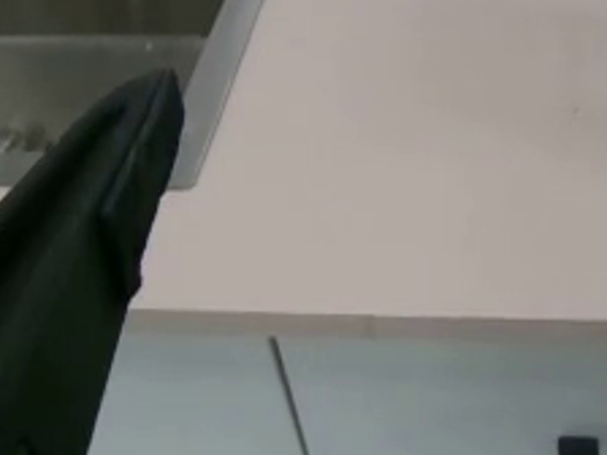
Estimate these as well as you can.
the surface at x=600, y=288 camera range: 338 millimeters.
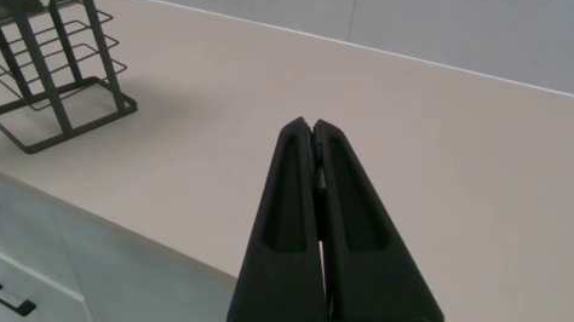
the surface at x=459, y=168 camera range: 449 millimeters.
